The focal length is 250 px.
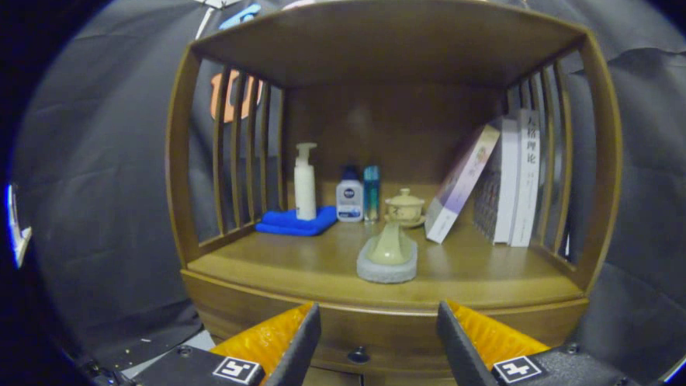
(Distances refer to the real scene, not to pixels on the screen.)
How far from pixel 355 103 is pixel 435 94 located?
0.611ft

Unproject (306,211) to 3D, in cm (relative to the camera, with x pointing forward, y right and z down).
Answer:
(53.4, -8.0, 4.5)

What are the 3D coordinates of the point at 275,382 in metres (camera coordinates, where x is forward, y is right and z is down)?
(0.062, -0.029, 0.078)

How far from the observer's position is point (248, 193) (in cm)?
48.2

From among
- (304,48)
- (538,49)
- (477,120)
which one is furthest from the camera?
(477,120)

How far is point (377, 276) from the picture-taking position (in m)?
0.268

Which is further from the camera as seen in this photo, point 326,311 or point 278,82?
point 278,82

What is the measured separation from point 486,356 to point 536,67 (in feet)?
1.590

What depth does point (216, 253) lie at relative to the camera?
35.8 centimetres

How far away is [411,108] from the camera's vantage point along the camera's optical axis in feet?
1.708

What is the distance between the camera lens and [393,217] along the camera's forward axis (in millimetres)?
500

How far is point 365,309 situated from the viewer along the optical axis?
0.225 metres

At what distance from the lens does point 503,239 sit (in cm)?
35.9

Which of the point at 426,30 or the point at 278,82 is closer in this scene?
the point at 426,30

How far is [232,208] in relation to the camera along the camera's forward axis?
43.5 centimetres

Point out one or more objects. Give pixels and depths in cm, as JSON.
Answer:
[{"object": "wooden cabinet", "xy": [385, 313], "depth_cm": 21.8}, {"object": "white pump bottle", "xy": [304, 182], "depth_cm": 53.1}, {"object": "folded cloth", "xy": [295, 223], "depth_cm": 47.8}, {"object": "lidded cup", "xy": [405, 207], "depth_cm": 48.2}, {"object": "green vase", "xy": [388, 243], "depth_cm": 28.7}, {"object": "drawer", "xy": [372, 348], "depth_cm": 22.5}]

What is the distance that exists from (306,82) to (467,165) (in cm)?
41.2

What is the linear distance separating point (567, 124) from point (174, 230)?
0.588 meters
